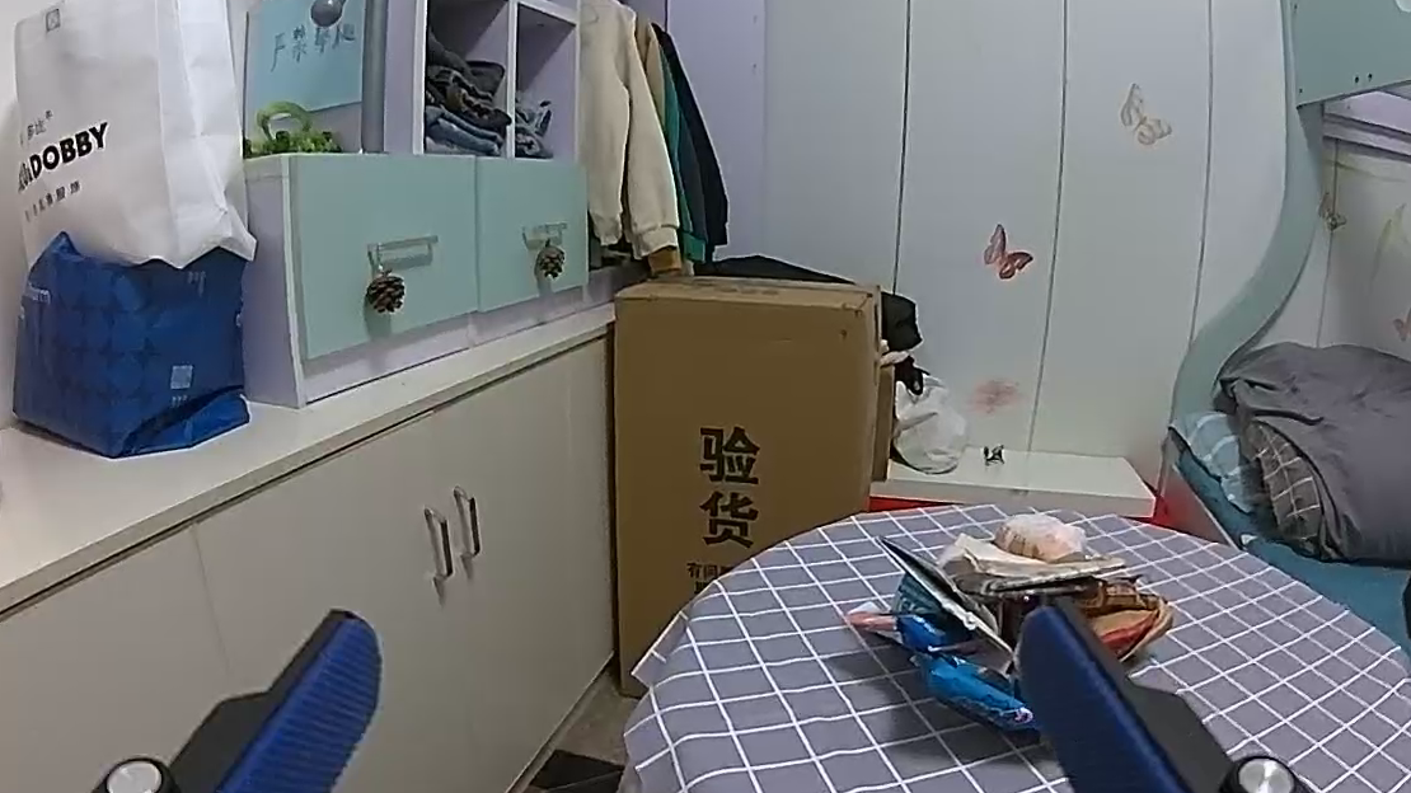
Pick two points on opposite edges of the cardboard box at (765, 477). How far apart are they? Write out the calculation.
True size ≈ 46.3 cm
Edge pixels: (615, 477), (872, 477)
Size in the image = 872 - 615 = 257 px
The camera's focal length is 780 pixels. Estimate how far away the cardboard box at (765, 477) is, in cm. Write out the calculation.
Depth = focal length * true size / size in the image = 780 * 46.3 / 257 = 140.5 cm
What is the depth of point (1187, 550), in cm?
62.3
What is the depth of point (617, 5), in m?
1.46
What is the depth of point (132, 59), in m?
0.59
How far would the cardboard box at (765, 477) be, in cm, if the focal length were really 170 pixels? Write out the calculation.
Depth = focal length * true size / size in the image = 170 * 46.3 / 257 = 30.6 cm
